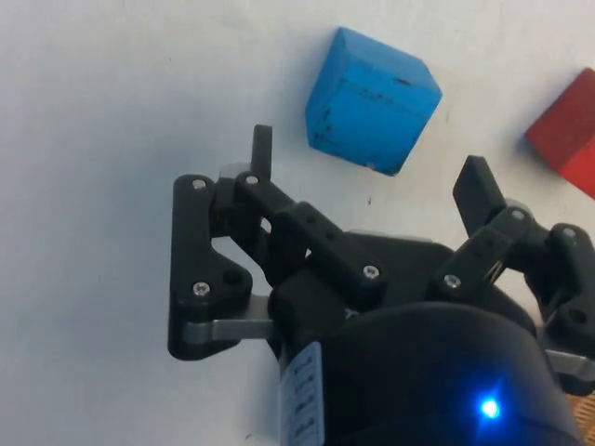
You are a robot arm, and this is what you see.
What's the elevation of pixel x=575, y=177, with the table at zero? about 49 mm
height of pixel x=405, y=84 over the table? about 50 mm
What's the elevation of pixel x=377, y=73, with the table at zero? about 50 mm
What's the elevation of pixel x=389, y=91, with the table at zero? about 50 mm
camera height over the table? about 302 mm
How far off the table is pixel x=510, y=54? about 0 mm
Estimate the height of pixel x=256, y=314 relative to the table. about 191 mm
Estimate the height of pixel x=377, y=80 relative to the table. about 50 mm
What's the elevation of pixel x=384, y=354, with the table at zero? about 224 mm
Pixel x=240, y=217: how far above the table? about 146 mm
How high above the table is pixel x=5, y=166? about 0 mm
